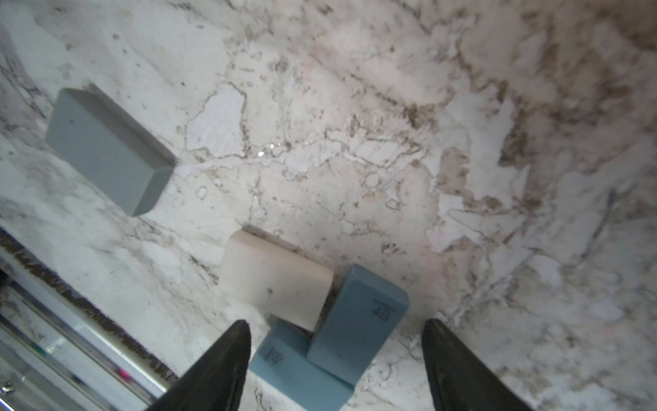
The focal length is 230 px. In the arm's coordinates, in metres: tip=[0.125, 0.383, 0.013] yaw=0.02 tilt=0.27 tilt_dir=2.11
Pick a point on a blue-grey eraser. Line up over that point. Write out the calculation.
Blue-grey eraser: pixel (370, 306)
Spot straight below the gripper: (331, 334)
Gap right in the image ≈ 0.015 m
Gap up in the image ≈ 0.015 m
Image right, in the arm's axes = (cos(yaw), sin(yaw)) = (cos(0.02), sin(0.02)) = (1.000, 0.020)
Image up, in the arm's axes = (-sin(yaw), cos(yaw)) = (-0.020, 1.000)
Move = gap right × image right + gap up × image up = 0.015 × (1.000, 0.020) + 0.015 × (-0.020, 1.000) = (0.015, 0.015) m
Target = tip + move = (0.125, 0.383) + (0.015, 0.015) = (0.140, 0.398) m
Distance to move = √(0.015² + 0.015²) = 0.021 m
Lined up before the move (within 0.02 m)? 0.021 ≥ 0.02, so no
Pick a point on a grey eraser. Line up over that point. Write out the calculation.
Grey eraser: pixel (97, 137)
Spot straight below the gripper: (331, 334)
Gap right in the image ≈ -0.092 m
Gap up in the image ≈ 0.073 m
Image right, in the arm's axes = (cos(yaw), sin(yaw)) = (cos(0.02), sin(0.02)) = (1.000, 0.020)
Image up, in the arm's axes = (-sin(yaw), cos(yaw)) = (-0.020, 1.000)
Move = gap right × image right + gap up × image up = -0.092 × (1.000, 0.020) + 0.073 × (-0.020, 1.000) = (-0.093, 0.071) m
Target = tip + move = (0.125, 0.383) + (-0.093, 0.071) = (0.032, 0.454) m
Distance to move = √((-0.093)² + 0.071²) = 0.117 m
Lined up before the move (within 0.02 m)? 0.117 ≥ 0.02, so no
